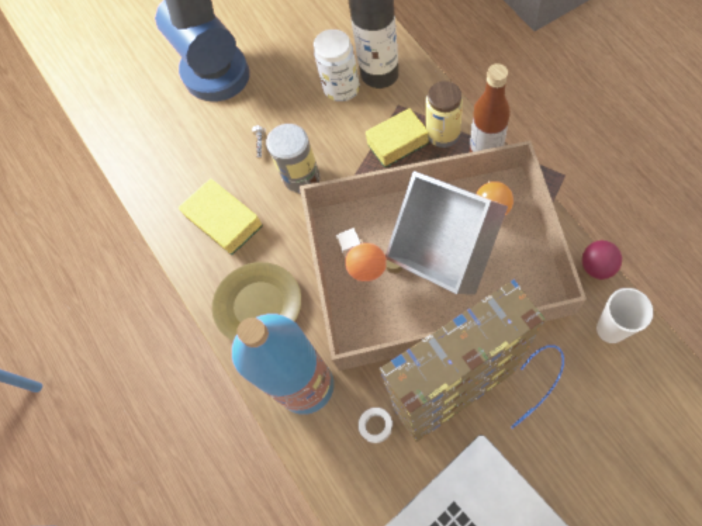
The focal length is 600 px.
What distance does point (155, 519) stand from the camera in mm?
1620

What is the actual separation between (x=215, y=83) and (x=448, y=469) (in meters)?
0.800

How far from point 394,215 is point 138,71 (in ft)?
1.913

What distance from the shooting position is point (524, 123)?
1.942 metres

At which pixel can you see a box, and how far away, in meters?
(462,360), 0.666 meters

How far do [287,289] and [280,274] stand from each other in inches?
1.09

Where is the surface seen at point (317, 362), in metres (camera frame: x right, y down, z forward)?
(-0.042, 0.134, 0.833)

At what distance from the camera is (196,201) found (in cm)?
108.7

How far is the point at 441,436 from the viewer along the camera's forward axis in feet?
3.010

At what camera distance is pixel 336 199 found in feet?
3.528

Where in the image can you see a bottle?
(373, 17)

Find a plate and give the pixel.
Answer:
[255,296]

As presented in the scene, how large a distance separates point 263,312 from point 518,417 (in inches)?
17.48

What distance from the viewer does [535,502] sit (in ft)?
2.790

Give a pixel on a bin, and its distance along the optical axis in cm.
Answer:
[445,234], 96.1 cm

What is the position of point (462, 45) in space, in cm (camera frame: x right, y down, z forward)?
(38.9, -75.9, 209.1)

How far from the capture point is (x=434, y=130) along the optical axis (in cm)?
107.1

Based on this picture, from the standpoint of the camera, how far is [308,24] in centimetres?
126.1
